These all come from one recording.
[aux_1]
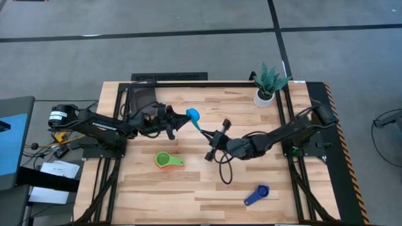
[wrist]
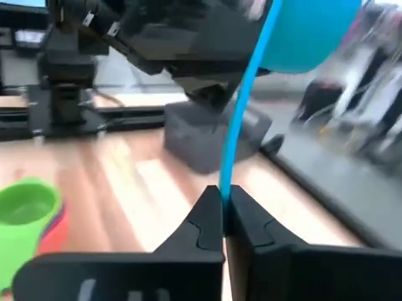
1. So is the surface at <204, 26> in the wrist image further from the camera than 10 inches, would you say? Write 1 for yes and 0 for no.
0
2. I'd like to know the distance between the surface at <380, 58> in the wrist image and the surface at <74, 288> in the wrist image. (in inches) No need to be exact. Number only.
158
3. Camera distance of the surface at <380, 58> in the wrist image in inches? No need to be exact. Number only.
128
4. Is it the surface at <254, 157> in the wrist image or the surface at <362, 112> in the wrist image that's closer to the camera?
surface at <254, 157> in the wrist image
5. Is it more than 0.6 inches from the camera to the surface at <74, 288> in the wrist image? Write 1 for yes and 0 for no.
1
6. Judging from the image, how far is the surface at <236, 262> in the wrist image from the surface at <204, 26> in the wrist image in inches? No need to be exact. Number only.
5
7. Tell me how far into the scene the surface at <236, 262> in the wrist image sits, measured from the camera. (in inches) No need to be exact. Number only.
3
